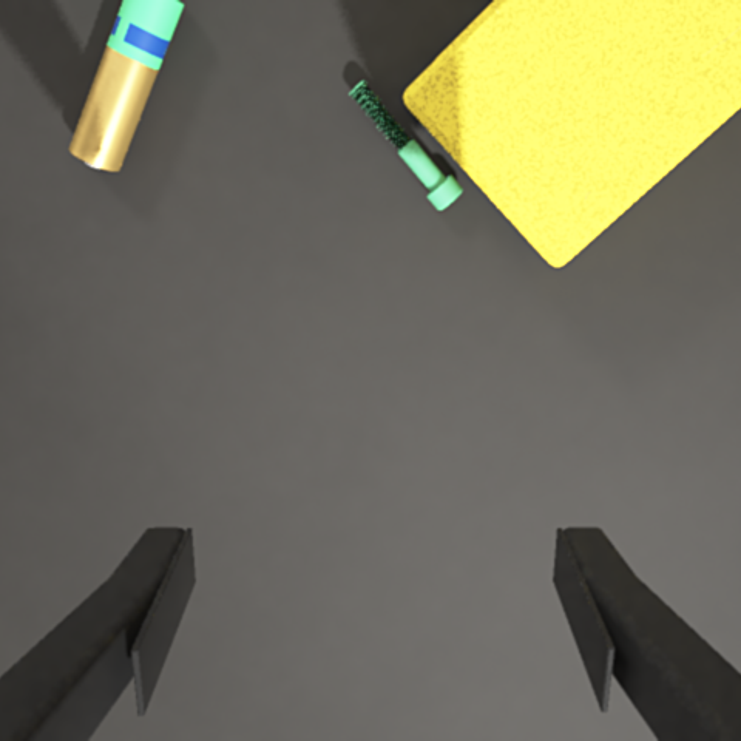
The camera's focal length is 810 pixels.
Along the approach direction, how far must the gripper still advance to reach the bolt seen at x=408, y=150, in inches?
Roughly 3.7 in.
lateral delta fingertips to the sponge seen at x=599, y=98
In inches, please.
2.2 in right.
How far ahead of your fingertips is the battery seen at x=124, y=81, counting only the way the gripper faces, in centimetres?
Roughly 9.2 cm.
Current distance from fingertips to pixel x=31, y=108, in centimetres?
Roughly 16.9 cm.
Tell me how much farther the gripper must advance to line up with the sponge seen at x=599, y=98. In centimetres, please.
Roughly 6.3 cm.
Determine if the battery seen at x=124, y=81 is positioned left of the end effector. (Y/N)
Y.
